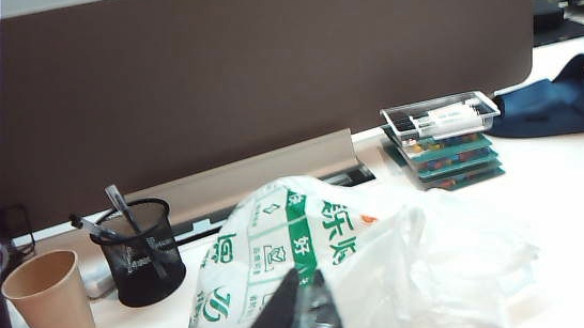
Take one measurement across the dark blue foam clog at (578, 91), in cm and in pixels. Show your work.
Physical span ≈ 13.1 cm
Edge pixels: (575, 57), (583, 131)
Apparent span = sqrt((583 - 575)^2 + (131 - 57)^2) = 74 px
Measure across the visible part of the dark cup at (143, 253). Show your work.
Physical span ≈ 10.6 cm
Edge pixels: (128, 220), (165, 297)
Apparent span = sqrt((165 - 128)^2 + (297 - 220)^2) = 85 px
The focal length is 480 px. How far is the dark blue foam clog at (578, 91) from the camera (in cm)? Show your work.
Distance from the camera = focal length * physical span / apparent span = 480 * 13.1 / 74 = 85.0 cm
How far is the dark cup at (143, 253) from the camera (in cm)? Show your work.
Distance from the camera = focal length * physical span / apparent span = 480 * 10.6 / 85 = 59.9 cm
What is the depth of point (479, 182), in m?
0.728
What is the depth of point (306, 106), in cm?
82.8
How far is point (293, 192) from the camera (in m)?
0.488
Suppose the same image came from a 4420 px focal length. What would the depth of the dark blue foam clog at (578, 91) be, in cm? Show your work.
Distance from the camera = focal length * physical span / apparent span = 4420 * 13.1 / 74 = 782.5 cm
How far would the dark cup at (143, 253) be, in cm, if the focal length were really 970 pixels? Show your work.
Distance from the camera = focal length * physical span / apparent span = 970 * 10.6 / 85 = 121.0 cm
